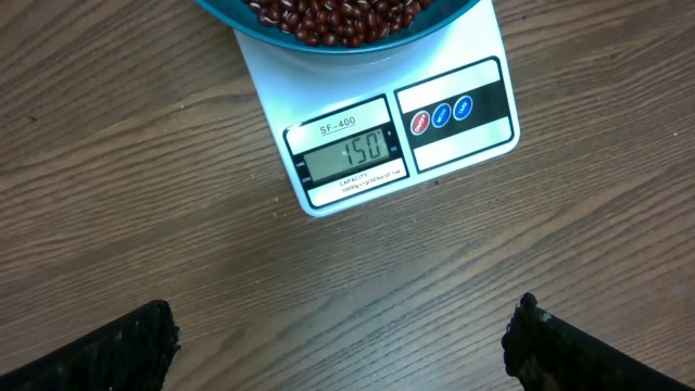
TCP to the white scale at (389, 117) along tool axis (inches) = 5.9
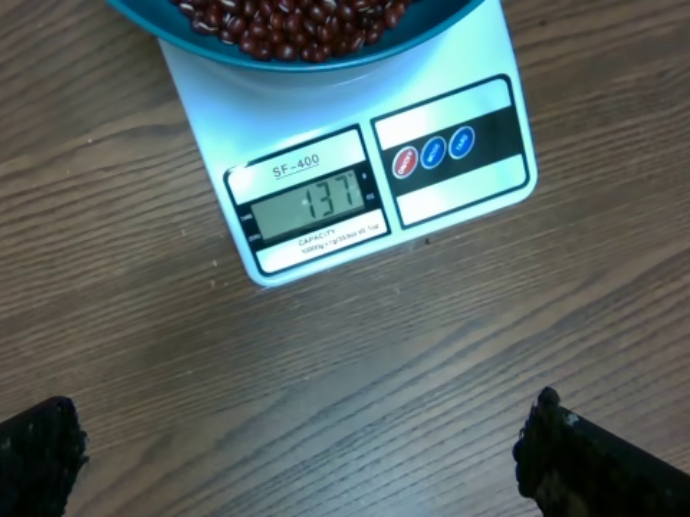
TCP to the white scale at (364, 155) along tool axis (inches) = 5.9
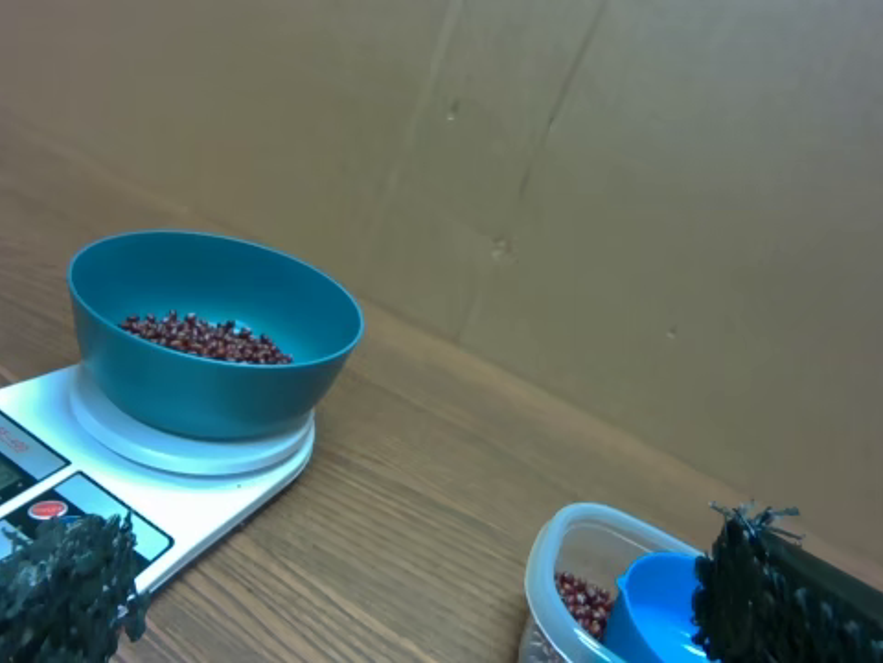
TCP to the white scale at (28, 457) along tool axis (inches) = 6.8
